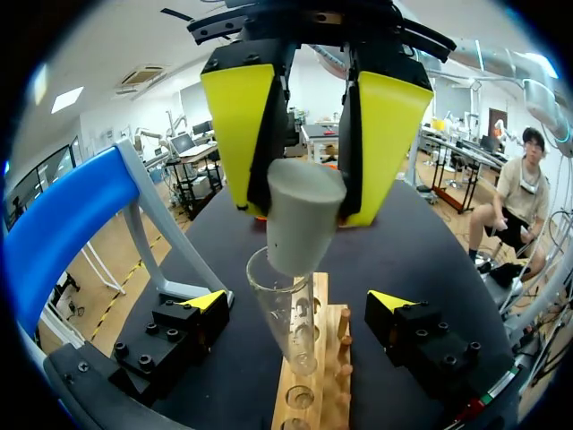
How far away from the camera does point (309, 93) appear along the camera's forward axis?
4019 millimetres

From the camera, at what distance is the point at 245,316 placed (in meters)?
0.25

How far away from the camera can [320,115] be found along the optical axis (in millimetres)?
4334

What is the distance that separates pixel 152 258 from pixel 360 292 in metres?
0.34

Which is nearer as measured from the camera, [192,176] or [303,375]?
[303,375]

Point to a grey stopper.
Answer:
(303, 216)

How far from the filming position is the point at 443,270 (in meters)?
0.27

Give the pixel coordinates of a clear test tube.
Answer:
(288,323)

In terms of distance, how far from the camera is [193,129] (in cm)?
467.4

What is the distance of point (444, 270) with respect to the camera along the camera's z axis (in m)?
0.27

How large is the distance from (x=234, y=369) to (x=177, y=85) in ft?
20.63

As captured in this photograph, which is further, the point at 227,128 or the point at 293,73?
the point at 293,73

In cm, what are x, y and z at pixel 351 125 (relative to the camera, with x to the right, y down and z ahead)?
(2.1, -3.6, 6.2)

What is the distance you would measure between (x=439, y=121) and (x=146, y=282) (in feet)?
18.51

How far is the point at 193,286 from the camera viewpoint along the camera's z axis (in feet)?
0.99

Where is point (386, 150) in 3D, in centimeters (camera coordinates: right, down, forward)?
(3.4, -2.8, 6.2)

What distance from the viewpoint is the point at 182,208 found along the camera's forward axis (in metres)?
2.36

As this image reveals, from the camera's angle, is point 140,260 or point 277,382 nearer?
point 277,382

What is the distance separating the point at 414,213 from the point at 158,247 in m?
2.21
